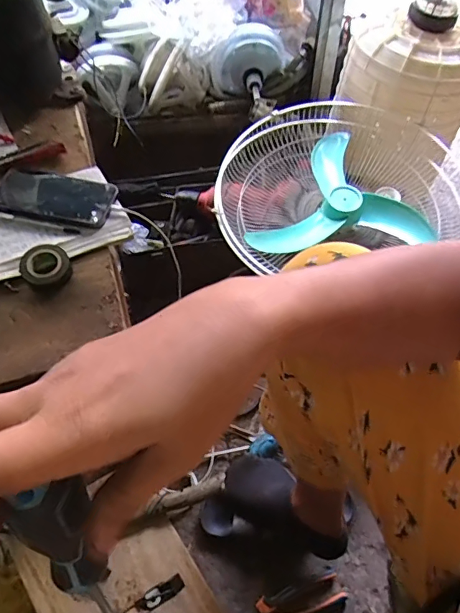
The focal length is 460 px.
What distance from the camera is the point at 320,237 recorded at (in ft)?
2.719

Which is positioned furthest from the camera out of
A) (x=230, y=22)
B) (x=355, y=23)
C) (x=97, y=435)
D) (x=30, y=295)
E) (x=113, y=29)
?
(x=355, y=23)

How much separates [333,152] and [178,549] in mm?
740

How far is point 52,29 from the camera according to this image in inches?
29.55

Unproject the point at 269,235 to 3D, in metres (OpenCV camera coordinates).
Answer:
(0.070, -0.122, 0.818)

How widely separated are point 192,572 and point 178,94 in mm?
921

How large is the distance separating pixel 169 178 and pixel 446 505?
831mm

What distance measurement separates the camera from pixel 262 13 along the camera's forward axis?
3.111ft

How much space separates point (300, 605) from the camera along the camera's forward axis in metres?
0.651

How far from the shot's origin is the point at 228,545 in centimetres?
70.0

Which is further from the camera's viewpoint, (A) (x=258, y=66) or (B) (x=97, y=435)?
(A) (x=258, y=66)

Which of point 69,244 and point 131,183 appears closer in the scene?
point 69,244

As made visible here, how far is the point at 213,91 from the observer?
105.0cm

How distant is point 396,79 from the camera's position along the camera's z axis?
906 millimetres

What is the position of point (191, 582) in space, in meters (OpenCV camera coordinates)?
(-0.048, 0.345, 0.553)

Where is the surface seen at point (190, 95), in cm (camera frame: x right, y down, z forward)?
(-8.2, -44.6, 102.5)

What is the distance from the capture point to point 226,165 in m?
0.903

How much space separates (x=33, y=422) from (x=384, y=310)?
0.612 ft

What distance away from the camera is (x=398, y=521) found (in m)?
0.404

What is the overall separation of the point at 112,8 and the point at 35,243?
25.21 inches

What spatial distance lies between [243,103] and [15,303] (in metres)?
0.639

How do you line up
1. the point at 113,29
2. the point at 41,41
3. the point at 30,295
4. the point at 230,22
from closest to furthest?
1. the point at 30,295
2. the point at 41,41
3. the point at 230,22
4. the point at 113,29

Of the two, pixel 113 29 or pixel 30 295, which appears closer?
pixel 30 295
